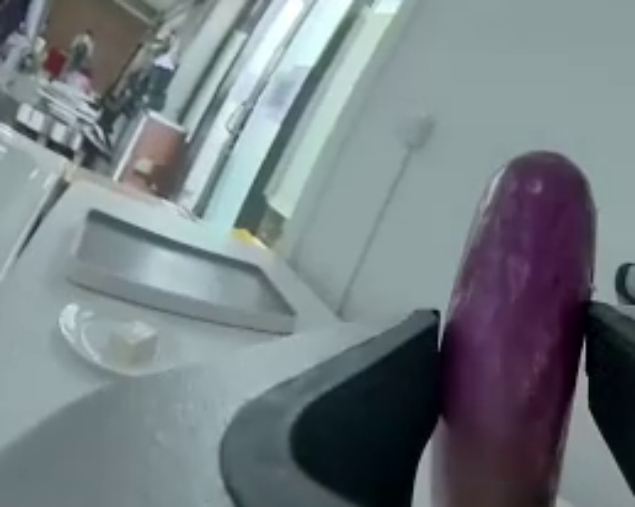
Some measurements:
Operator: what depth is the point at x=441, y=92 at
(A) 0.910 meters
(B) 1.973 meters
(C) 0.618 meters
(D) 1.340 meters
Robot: A
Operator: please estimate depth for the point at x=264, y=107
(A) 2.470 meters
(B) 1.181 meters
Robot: A
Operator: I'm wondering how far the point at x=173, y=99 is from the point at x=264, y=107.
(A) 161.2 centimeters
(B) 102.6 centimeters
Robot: A
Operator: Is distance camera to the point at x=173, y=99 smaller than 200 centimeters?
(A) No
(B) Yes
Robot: A
